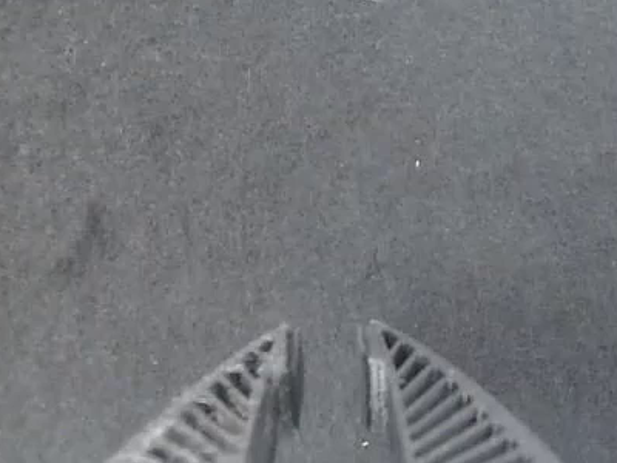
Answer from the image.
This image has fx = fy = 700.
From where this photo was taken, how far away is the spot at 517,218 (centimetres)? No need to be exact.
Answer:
About 19 cm from the camera.
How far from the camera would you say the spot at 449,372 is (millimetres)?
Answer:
Approximately 113 mm.
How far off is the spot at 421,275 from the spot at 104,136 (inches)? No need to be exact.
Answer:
The distance is about 4 in.
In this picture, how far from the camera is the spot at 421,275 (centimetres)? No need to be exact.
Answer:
18 cm or so.
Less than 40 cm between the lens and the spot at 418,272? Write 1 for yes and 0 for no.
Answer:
1
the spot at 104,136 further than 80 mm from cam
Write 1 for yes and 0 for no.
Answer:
1
